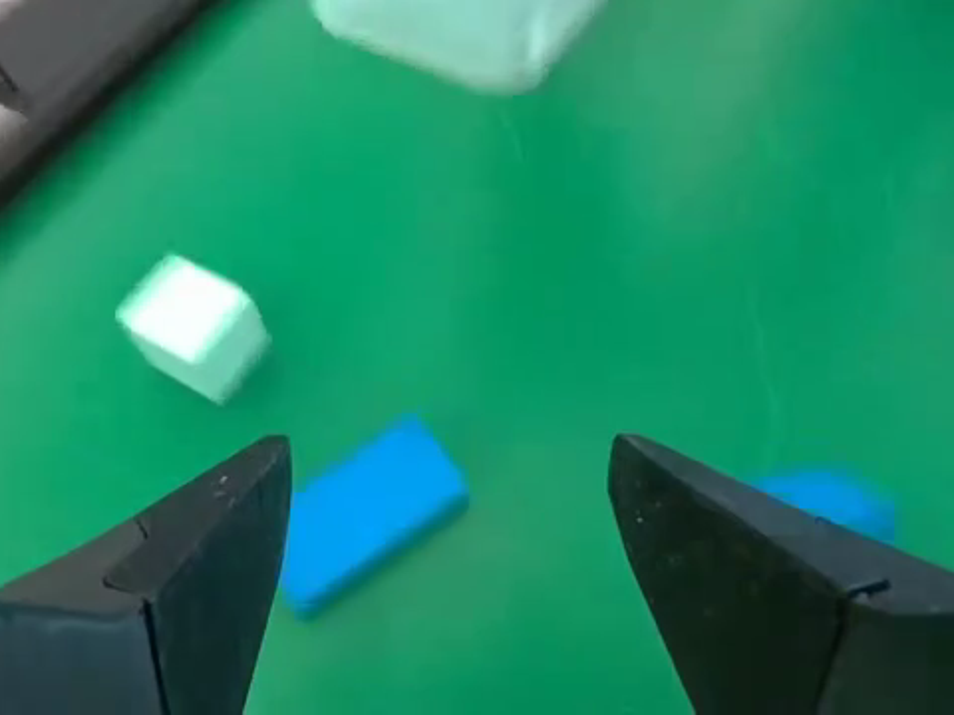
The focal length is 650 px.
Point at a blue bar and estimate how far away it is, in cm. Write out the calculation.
Location: (370, 511)
Endpoints: (328, 469), (388, 556)
Span in pixels = sqrt((388 - 328)^2 + (556 - 469)^2) = 106 px
True span ≈ 3.1 cm
Distance from the camera = focal length * true span / span in pixels = 650 * 3.1 / 106 = 19.0 cm
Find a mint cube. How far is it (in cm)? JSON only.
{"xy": [191, 326], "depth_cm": 19.8}
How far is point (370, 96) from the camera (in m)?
0.292
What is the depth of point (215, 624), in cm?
7.3
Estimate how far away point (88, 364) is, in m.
0.230
